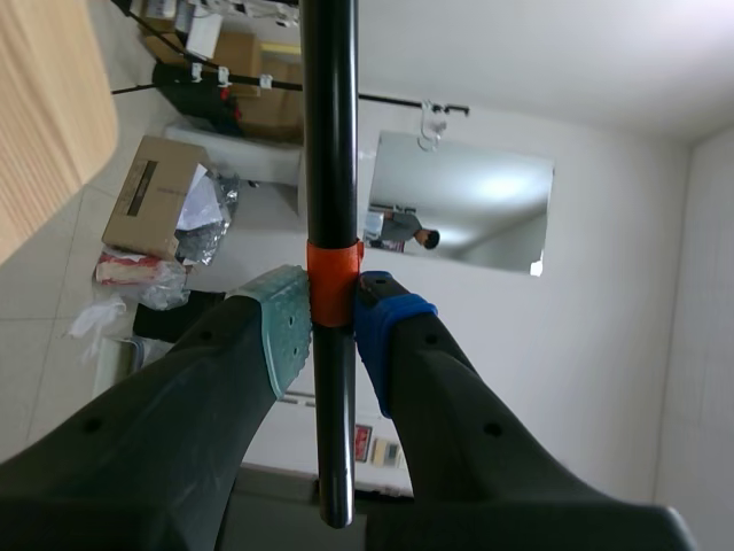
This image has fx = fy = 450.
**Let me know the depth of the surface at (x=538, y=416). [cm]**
220.6 cm

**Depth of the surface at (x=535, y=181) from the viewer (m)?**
2.302 m

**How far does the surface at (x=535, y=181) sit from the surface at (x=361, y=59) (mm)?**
1052 mm

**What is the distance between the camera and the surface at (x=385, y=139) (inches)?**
91.3 in

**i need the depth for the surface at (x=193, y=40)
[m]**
1.666 m

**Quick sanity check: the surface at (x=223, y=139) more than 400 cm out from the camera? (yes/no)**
no

